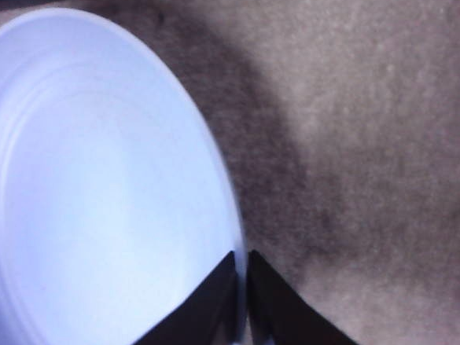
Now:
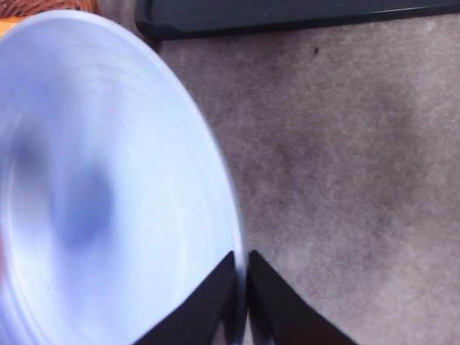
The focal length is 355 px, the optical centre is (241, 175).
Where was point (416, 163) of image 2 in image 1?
[299, 181]
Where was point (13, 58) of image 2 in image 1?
out of view
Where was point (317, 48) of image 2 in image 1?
[162, 16]
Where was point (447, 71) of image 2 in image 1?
[329, 44]
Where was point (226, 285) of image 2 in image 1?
on the gripper
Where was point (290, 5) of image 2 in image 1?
out of view
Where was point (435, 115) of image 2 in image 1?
[317, 110]
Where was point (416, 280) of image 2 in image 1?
hidden
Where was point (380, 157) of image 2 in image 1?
[256, 173]
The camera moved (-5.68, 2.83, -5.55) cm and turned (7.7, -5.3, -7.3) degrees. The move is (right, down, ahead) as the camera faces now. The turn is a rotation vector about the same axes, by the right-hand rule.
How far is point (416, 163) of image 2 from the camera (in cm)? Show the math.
In image 1: (299, 181)
Lens distortion: small
Corrected for the turn = (299, 181) rotated by (-7.7, 5.3, 7.3) degrees = (330, 239)
Disparity in x = 330 - 416 = -86 px
Pixels from centre = 330 - 241 = 89 px
Depth = (focal length × move right - pixels from centre × move ahead) / disparity = (355 × (-5.68) - 89 × (-5.55)) / (-86) = (-2016.4 - (-493.95)) / (-86) = -1522.45 / (-86) = 17.7 cm
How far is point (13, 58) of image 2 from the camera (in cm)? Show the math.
In image 1: out of view, so can't triangulate
Depth by eye ≈ 15.6 cm
